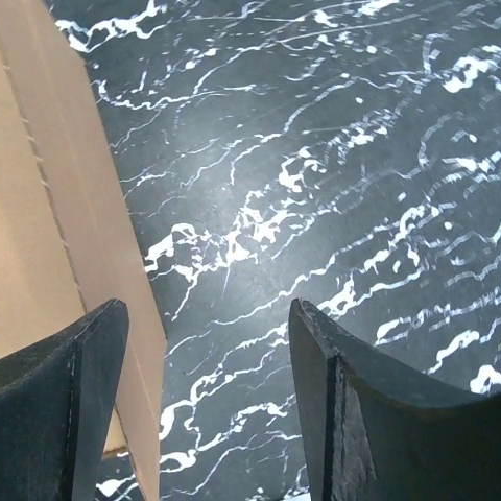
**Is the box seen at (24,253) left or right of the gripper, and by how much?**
72 millimeters left

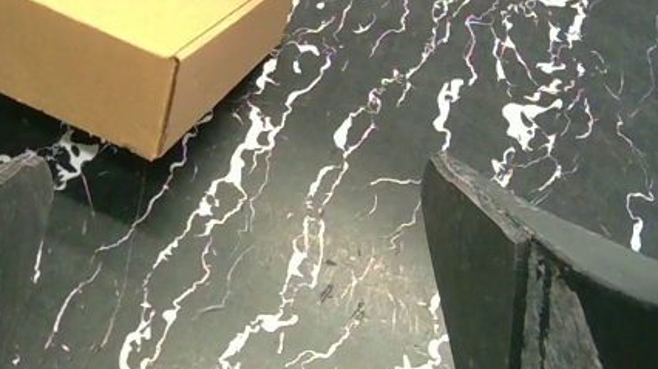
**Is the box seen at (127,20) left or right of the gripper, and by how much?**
63 millimeters left

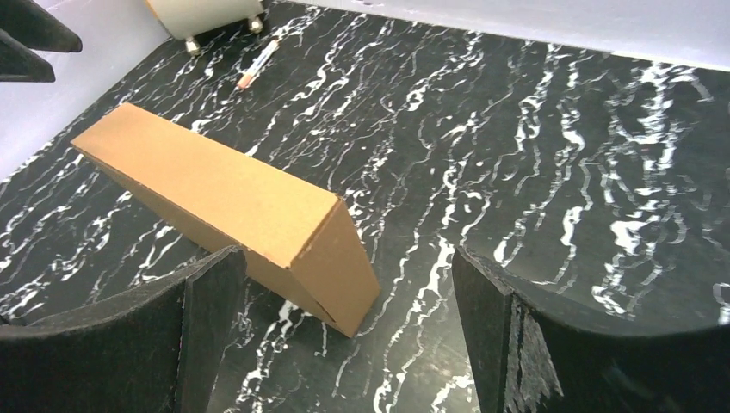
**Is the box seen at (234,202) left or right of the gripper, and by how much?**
83 millimeters left

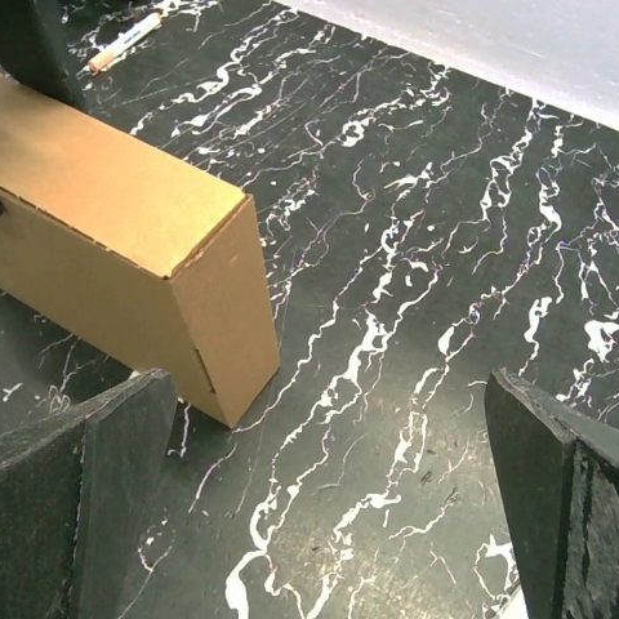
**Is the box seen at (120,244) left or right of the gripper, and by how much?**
95 millimeters left

